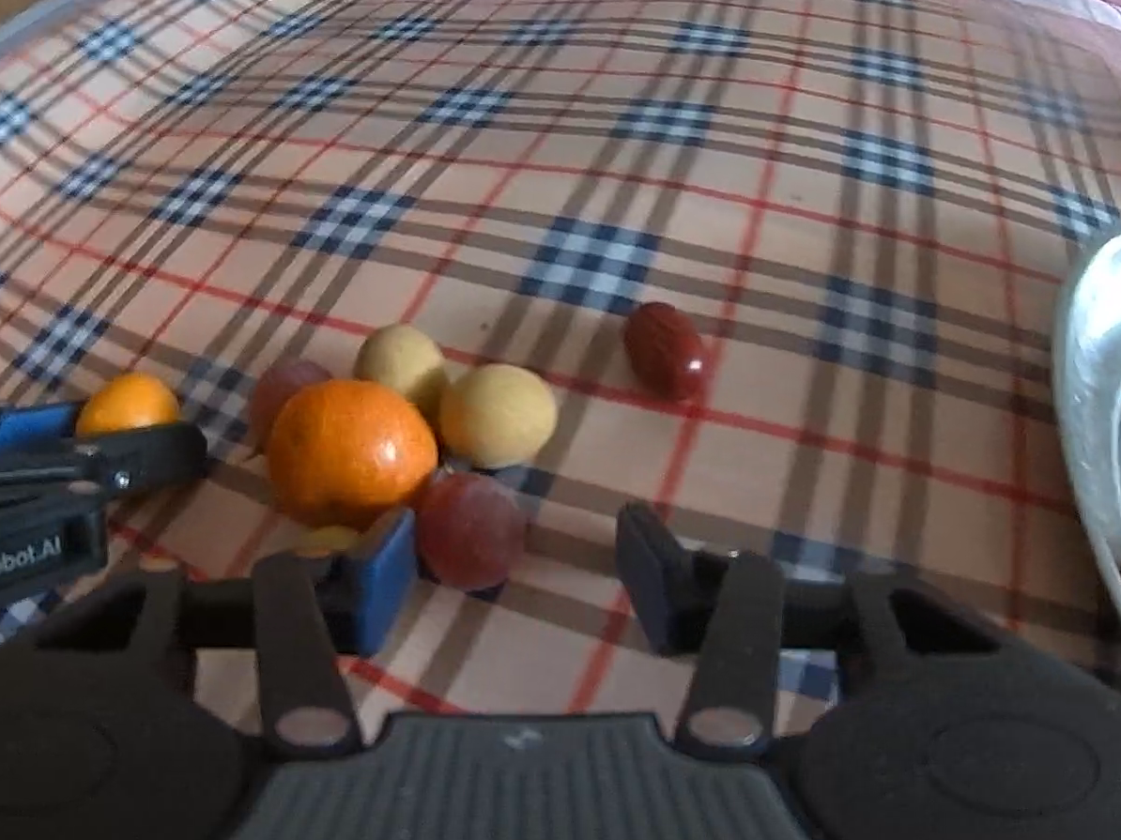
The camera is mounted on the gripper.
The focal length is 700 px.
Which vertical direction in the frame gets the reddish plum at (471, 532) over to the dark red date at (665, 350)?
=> up
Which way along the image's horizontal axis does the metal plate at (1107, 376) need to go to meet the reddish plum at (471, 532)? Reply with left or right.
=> left
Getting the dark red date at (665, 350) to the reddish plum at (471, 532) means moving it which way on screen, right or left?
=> left
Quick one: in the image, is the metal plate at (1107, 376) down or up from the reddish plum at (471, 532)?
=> up
